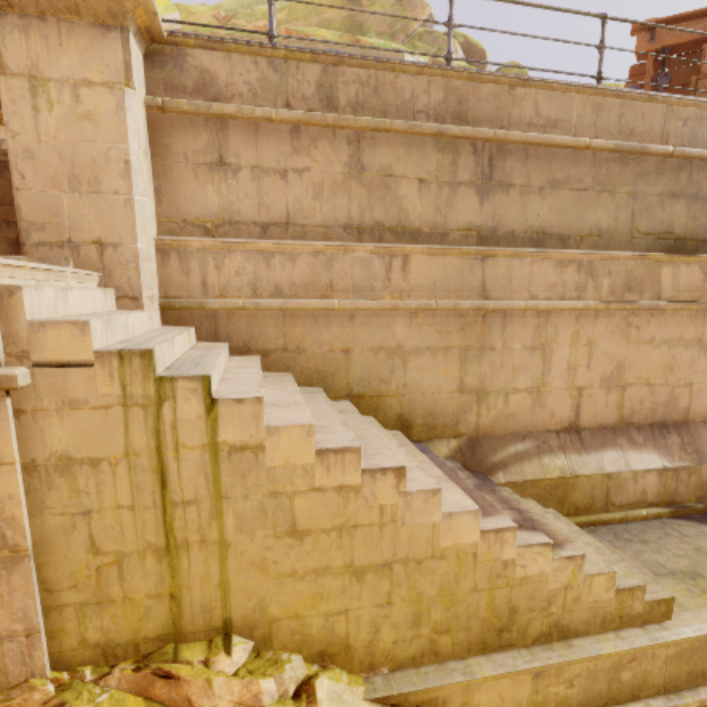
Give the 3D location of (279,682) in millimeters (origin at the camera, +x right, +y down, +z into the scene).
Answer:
(-562, 2511, 3724)

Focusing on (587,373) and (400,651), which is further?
(587,373)

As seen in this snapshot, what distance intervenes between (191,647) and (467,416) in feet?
14.4

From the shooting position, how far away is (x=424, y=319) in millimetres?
6621

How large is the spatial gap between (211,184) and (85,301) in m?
2.30

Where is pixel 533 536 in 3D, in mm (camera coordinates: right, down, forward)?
(1633, 1667, 4381)

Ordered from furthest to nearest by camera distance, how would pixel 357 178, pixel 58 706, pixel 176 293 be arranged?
pixel 357 178 → pixel 176 293 → pixel 58 706

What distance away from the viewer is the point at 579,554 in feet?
14.3

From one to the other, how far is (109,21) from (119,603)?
5.17m

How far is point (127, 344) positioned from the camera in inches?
151

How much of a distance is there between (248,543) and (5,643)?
1709mm

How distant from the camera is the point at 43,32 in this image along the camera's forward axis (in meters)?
5.22

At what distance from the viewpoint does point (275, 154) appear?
630cm

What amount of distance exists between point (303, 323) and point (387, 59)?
3.29 meters

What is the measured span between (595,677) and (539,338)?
415cm

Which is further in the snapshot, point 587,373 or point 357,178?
point 587,373

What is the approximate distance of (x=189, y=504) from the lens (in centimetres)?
370

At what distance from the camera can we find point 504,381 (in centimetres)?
692

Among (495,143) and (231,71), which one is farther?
(495,143)

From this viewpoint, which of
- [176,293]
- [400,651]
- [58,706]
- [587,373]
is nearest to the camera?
[58,706]

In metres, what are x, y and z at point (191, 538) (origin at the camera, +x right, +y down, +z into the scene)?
(-1.18, 1.37, 3.73)

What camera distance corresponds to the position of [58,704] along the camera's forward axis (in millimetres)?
3491

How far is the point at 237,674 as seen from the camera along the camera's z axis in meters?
3.70
